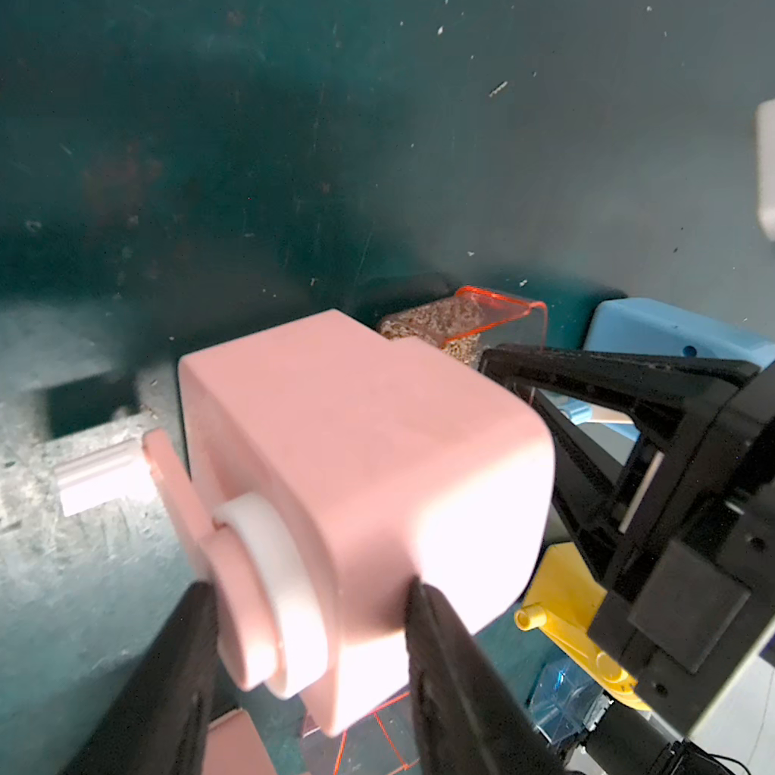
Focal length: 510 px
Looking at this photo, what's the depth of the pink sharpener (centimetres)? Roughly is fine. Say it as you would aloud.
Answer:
Nine centimetres.
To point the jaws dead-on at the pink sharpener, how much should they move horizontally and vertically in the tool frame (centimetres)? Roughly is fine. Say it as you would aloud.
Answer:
Right one centimetre, up three centimetres.
